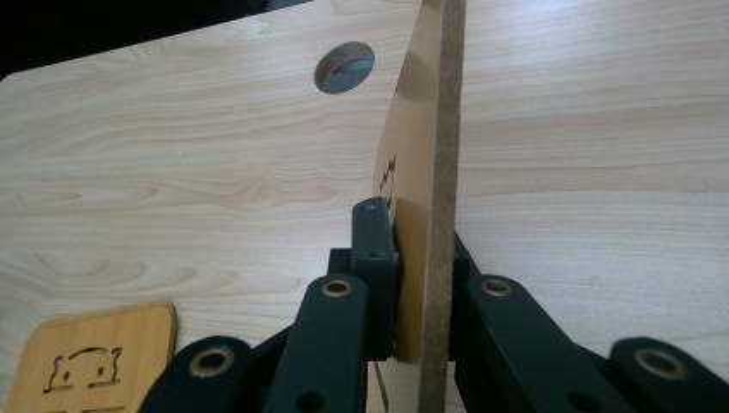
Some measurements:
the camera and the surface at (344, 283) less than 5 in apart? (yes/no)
yes

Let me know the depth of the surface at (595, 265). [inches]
6.7 in

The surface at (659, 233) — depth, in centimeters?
16.5 cm

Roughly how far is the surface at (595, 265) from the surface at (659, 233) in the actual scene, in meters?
0.030 m

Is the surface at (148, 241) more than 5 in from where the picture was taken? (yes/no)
yes

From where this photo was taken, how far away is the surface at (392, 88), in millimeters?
255 mm

